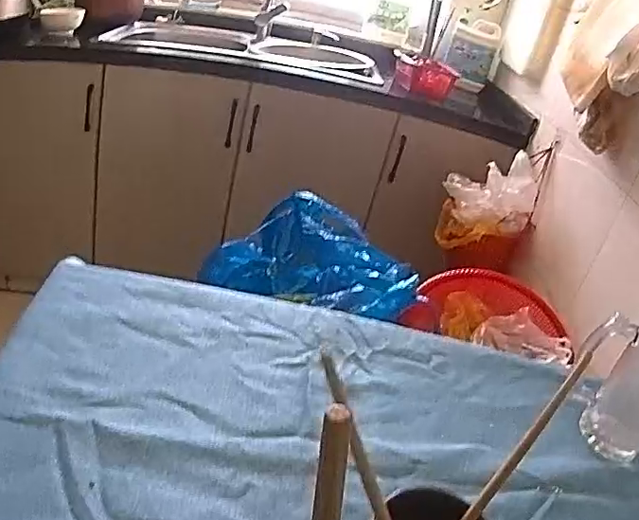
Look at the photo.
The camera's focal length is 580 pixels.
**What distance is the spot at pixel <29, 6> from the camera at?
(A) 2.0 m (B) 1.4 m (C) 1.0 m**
(B) 1.4 m

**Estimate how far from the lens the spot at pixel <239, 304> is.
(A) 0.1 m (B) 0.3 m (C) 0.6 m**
(C) 0.6 m

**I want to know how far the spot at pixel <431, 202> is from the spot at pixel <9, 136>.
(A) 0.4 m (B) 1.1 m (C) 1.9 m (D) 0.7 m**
(B) 1.1 m

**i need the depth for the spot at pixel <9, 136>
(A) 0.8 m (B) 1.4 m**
(B) 1.4 m

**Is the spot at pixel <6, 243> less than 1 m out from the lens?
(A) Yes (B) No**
(B) No

